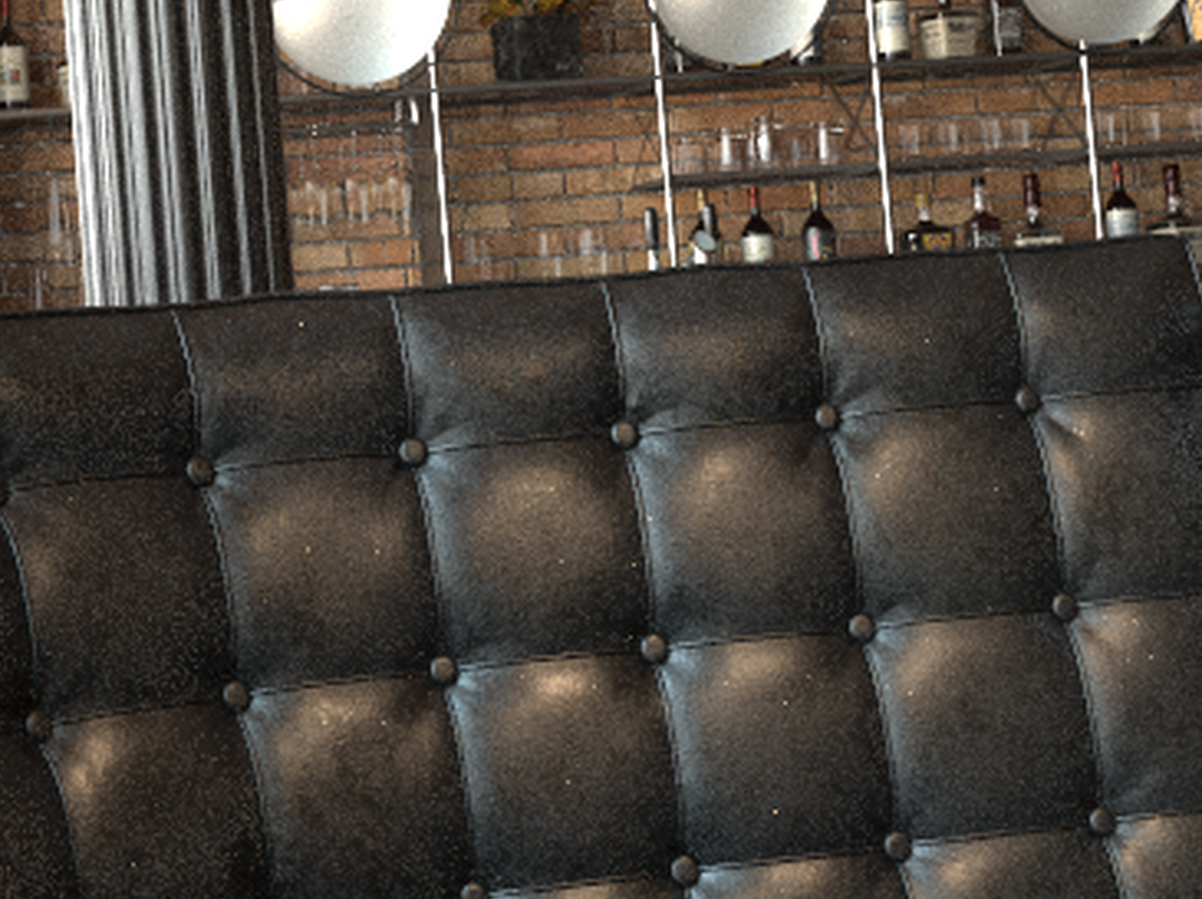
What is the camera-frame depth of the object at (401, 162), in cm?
702.7
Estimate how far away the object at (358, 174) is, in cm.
700.3
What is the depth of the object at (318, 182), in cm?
698.1
